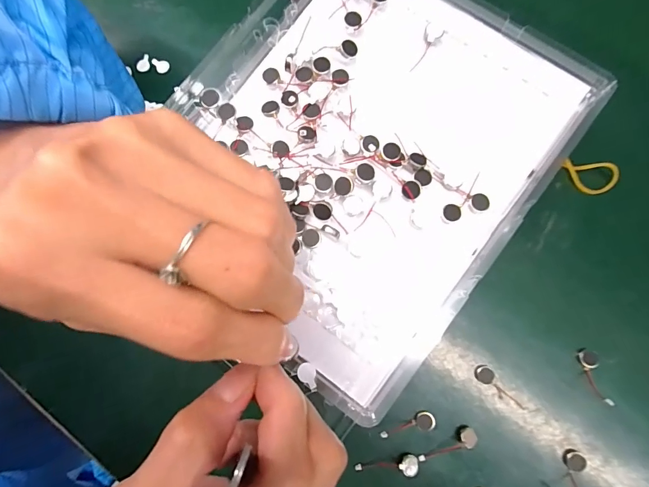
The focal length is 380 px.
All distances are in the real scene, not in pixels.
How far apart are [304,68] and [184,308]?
161 millimetres

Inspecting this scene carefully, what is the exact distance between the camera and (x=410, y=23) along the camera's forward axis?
0.702ft

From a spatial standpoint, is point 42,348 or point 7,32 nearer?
point 7,32

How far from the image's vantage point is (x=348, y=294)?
0.620 feet

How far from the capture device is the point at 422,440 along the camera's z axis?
0.210 metres

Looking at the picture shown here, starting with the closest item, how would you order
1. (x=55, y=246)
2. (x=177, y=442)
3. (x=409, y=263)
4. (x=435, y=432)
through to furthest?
(x=55, y=246) → (x=177, y=442) → (x=409, y=263) → (x=435, y=432)

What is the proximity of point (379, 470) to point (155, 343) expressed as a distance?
0.174 meters

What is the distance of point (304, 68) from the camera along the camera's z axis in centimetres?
20.1

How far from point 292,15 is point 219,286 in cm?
18.7

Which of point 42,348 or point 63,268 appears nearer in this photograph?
point 63,268

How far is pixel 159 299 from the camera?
8.3 cm

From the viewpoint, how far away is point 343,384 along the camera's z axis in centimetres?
18.1

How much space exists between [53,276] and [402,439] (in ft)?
0.643

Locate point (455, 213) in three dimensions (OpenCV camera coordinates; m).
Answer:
(0.065, -0.015, 0.186)

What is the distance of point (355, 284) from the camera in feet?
0.619

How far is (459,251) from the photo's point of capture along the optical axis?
0.192 m

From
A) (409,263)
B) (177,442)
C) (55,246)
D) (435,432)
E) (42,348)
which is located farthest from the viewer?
(42,348)

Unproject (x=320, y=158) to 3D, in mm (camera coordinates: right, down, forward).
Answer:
(-2, -44, 192)

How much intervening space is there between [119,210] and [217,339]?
0.117 feet

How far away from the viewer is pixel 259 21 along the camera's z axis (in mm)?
206

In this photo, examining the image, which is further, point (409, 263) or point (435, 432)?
point (435, 432)

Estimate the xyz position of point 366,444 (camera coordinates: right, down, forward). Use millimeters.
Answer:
(24, 112, 210)

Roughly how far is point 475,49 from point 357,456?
23.5cm
